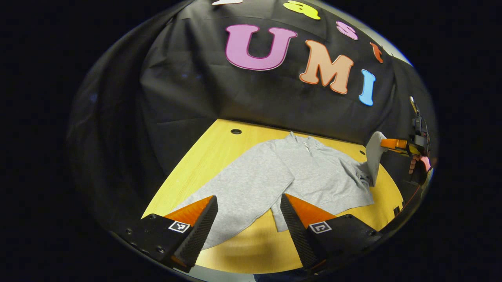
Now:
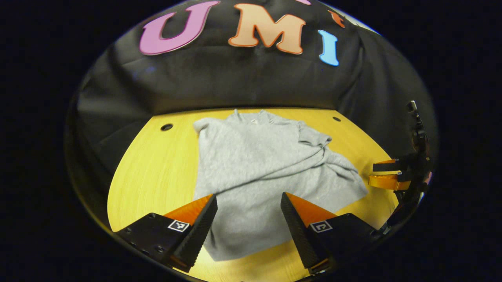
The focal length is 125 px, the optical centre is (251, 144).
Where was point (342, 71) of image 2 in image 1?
[374, 110]
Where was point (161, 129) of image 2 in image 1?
[231, 132]
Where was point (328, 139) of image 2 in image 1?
[357, 165]
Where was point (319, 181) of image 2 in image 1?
[344, 190]
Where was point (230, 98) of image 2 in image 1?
[289, 121]
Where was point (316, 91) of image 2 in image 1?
[350, 127]
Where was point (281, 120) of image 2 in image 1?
[323, 147]
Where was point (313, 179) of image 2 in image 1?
[341, 188]
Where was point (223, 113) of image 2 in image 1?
[280, 132]
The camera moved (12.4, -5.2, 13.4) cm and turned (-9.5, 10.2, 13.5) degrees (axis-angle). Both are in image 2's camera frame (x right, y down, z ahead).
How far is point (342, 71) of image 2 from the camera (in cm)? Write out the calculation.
Match in image 1: (374, 110)
Lens distortion: too large to triangulate
Depth ≈ 46.0 cm
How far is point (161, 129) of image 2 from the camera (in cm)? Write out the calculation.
Match in image 1: (231, 132)
Lens distortion: too large to triangulate
Depth ≈ 38.0 cm
